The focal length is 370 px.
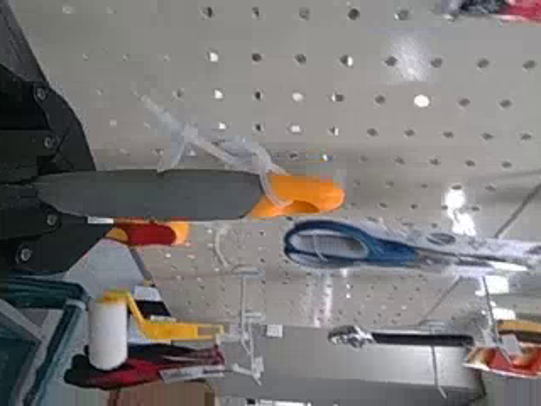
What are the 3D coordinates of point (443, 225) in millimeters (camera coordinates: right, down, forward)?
(173, 23, 371)

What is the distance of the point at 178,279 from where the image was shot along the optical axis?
49.8cm

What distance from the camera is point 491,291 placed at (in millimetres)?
476

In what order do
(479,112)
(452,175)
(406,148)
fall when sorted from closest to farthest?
(479,112) → (406,148) → (452,175)

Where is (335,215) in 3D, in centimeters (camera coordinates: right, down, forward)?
(6.4, 1.3, 36.6)

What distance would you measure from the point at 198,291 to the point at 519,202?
15.75 inches

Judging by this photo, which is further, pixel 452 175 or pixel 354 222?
pixel 452 175

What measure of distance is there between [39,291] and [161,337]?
0.143 metres

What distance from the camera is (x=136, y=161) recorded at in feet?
1.059

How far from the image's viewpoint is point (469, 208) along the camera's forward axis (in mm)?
348

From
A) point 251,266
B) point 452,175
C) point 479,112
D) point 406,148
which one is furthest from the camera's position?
point 251,266

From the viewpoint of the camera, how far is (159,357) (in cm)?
49.6

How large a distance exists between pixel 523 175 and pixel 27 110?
0.348 metres

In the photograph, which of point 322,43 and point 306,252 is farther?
point 306,252

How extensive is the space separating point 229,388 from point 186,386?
41.3 cm

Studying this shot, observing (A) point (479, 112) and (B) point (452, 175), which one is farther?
(B) point (452, 175)

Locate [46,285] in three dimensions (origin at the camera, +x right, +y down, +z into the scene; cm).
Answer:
(-20.8, 7.7, 33.3)

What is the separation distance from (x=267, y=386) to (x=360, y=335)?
9.168ft

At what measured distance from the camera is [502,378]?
7.642 ft

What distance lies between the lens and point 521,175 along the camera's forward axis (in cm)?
31.0

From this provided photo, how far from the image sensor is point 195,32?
0.755 feet

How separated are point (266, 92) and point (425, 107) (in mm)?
114

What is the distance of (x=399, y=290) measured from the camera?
48.6 cm
